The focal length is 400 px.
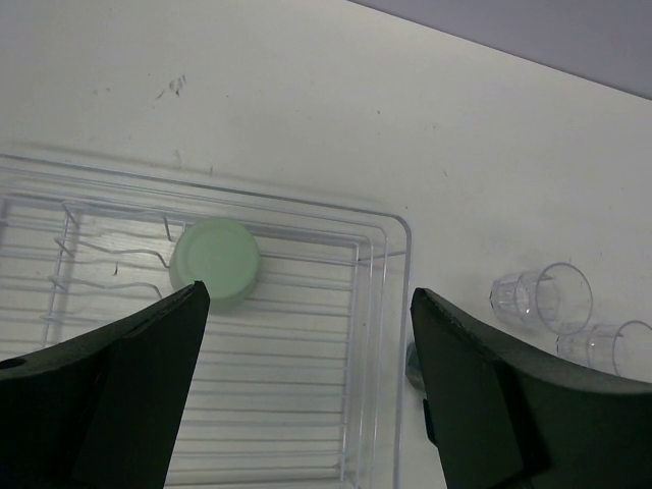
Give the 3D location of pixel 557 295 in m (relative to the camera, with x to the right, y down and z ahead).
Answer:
(0.328, 0.069, 0.556)

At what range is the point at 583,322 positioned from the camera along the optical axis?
22.14 inches

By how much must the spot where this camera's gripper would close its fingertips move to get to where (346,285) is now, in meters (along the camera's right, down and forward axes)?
(0.032, 0.028, 0.325)

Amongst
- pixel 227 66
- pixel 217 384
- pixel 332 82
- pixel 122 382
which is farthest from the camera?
pixel 332 82

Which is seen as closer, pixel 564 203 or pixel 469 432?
pixel 469 432

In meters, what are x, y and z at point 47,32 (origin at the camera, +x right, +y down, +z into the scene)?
(-0.292, -0.226, 0.415)

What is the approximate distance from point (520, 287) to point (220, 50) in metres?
0.486

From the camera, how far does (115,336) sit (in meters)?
0.093

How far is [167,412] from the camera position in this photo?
0.374 ft

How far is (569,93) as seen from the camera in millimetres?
614

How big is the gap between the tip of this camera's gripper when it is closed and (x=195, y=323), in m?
0.042

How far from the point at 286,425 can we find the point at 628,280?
549 millimetres

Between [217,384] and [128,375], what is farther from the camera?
[217,384]

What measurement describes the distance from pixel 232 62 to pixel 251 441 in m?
0.429

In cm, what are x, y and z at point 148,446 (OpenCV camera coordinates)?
(-4.5, 5.1, 10.2)

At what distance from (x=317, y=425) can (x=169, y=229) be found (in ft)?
0.884

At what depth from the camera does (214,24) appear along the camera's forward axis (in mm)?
467

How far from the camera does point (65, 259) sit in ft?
1.296

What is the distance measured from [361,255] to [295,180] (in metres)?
0.118

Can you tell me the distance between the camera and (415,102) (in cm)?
53.2

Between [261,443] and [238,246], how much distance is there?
0.823 feet

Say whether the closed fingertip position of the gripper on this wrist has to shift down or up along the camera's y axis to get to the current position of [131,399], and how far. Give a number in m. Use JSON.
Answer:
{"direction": "down", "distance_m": 0.018}

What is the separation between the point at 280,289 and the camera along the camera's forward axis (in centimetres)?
45.1

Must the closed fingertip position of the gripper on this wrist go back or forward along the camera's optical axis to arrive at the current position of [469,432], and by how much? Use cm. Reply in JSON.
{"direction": "back", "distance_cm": 5.7}

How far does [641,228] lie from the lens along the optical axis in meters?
0.622

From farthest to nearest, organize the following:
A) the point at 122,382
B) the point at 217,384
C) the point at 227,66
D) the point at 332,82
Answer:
the point at 332,82
the point at 227,66
the point at 217,384
the point at 122,382
